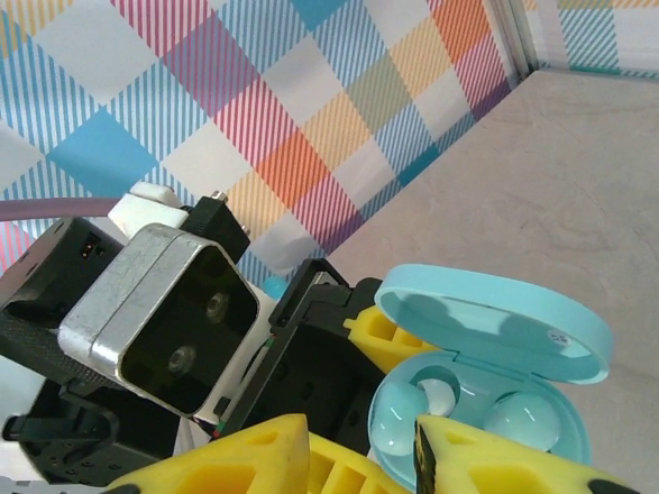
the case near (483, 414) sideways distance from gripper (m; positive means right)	0.034
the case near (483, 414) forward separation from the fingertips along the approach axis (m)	0.024
